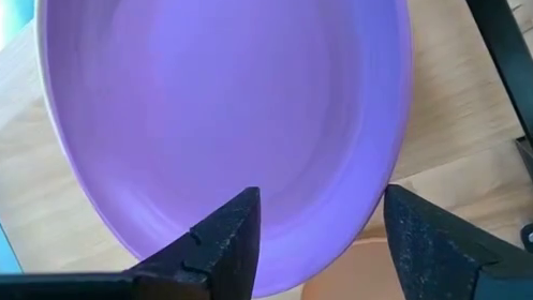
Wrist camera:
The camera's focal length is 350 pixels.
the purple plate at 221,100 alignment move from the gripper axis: Left 44mm, then up 15mm
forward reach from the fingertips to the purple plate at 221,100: 72mm
